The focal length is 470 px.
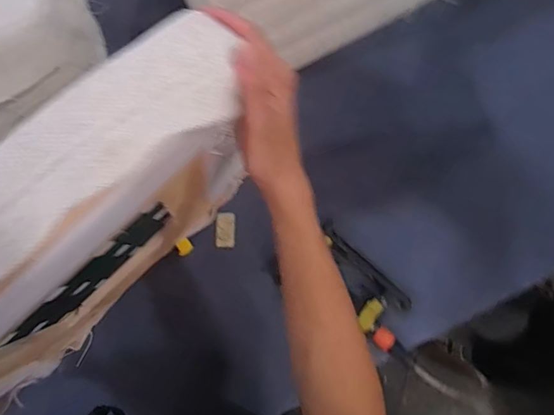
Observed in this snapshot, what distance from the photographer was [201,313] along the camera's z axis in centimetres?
79.7

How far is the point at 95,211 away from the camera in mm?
325

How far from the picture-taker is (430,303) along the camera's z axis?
30.41 inches

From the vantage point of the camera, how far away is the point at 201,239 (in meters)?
0.81

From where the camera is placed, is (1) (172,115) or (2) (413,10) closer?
(1) (172,115)

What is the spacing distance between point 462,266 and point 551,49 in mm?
513

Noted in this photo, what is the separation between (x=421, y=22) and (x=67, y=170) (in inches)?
35.99

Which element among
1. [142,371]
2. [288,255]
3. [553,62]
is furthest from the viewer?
[553,62]

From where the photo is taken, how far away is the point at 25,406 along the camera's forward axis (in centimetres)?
71.8

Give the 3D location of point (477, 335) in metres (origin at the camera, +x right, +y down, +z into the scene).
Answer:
(0.594, 0.381, 1.415)

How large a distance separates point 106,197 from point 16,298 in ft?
0.34

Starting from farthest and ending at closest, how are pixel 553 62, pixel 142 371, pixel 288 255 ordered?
1. pixel 553 62
2. pixel 142 371
3. pixel 288 255

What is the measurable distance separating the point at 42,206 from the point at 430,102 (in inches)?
29.61

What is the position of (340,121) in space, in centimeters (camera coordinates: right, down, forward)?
(11.9, -16.2, 88.2)

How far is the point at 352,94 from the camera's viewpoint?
0.91 meters

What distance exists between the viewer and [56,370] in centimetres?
73.7

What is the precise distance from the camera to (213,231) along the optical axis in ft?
2.69

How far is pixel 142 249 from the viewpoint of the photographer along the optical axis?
0.68 m

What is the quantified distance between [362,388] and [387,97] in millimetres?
628

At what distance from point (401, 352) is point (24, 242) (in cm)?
60.8

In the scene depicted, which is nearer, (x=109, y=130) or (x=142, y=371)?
(x=109, y=130)

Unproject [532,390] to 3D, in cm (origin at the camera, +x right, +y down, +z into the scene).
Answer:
(73.6, 52.7, 138.2)

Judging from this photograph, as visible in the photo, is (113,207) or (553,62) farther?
(553,62)
